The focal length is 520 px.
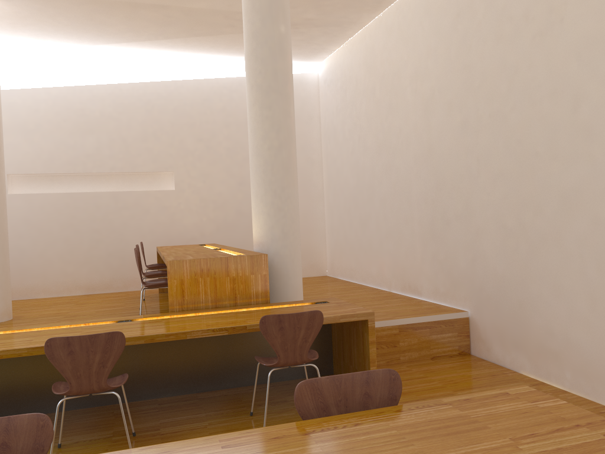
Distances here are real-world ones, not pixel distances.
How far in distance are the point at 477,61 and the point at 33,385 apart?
13.5 feet

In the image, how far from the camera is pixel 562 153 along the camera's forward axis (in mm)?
3480

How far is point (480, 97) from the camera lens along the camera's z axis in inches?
169

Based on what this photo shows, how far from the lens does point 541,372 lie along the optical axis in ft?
12.3

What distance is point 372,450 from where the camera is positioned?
1395 millimetres

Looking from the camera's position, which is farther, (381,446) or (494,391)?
(494,391)

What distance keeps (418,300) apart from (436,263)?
475 millimetres

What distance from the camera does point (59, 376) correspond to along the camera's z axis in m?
3.58

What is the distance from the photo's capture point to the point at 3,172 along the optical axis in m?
5.27

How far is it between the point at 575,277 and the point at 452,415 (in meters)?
2.25

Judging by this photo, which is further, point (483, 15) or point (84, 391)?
point (483, 15)

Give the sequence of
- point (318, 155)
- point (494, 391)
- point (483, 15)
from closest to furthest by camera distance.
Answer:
point (494, 391) → point (483, 15) → point (318, 155)

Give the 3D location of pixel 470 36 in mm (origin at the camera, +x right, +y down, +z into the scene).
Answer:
(1403, -1590, 4372)

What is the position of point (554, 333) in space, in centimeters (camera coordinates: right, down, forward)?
(174, 73, 363)

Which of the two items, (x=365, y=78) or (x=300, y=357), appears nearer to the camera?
(x=300, y=357)

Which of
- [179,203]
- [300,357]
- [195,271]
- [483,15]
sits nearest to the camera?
[300,357]

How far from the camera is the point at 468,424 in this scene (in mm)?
1543

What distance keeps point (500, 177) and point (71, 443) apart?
348 cm

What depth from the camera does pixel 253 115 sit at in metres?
4.57

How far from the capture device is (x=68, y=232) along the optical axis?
701 cm

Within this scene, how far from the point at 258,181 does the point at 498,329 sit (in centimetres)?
234

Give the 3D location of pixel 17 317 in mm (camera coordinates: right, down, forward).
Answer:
(-2924, 930, 5374)

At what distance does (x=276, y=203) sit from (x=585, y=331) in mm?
2509
